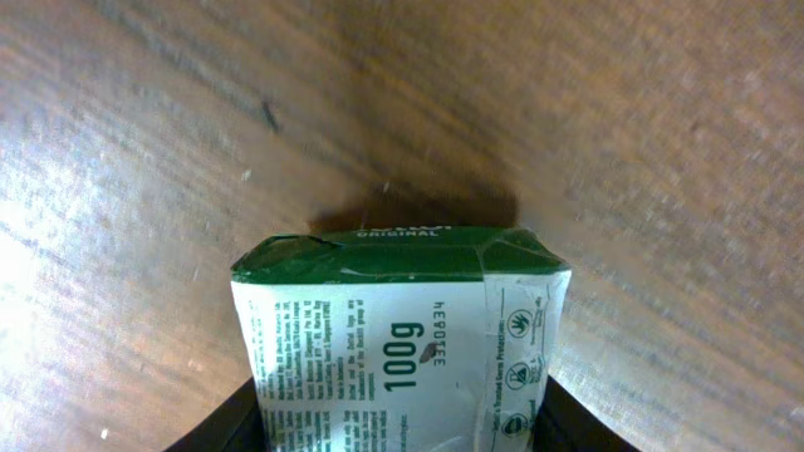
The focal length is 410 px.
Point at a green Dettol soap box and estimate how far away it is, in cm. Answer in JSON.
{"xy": [400, 315], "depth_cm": 6.0}
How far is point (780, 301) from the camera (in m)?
0.09
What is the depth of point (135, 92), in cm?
8.1
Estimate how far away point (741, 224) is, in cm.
8.9
